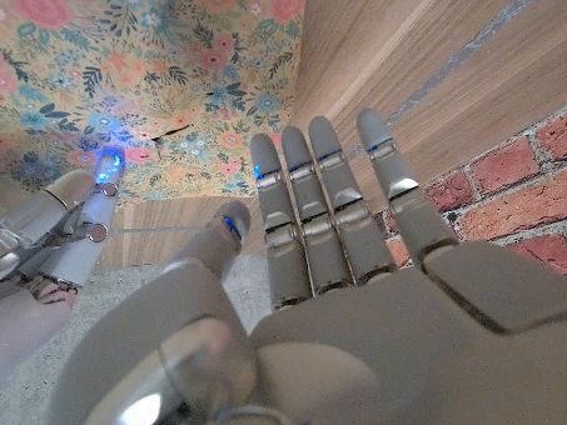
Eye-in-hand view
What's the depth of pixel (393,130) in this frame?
Approximately 34.0 centimetres.

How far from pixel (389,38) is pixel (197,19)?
Approximately 14.3 centimetres.

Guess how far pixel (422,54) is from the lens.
Approximately 23.8 centimetres.

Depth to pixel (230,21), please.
Approximately 16.6 centimetres.

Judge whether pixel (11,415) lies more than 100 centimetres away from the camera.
No.

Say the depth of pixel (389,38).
Approximately 21.6 centimetres.

